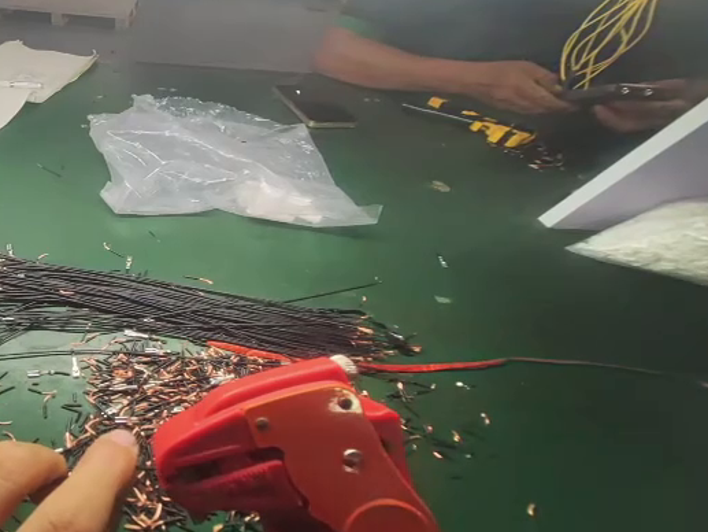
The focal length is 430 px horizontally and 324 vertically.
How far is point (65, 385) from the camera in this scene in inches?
9.22

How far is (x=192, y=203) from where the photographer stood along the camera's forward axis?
38.9 centimetres

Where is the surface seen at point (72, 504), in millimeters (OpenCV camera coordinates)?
(-65, 81, 98)

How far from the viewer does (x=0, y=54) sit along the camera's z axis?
49.4 cm

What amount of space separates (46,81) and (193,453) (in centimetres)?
67.5

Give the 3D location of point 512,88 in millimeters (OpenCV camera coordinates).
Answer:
(192, -318, 717)

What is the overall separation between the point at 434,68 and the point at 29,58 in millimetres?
614

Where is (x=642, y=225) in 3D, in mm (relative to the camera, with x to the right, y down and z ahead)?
(234, -55, 565)

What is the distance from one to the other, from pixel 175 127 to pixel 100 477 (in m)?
0.386

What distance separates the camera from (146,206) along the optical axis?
361 mm

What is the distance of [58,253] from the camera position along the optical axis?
300mm

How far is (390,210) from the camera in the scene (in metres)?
0.524

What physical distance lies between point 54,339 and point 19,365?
0.031 meters

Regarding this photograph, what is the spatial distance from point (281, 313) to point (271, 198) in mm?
145

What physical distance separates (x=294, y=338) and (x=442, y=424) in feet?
0.340

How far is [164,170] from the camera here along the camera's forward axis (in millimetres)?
395

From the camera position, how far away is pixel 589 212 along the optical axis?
1.876ft

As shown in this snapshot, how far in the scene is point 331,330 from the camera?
1.146ft
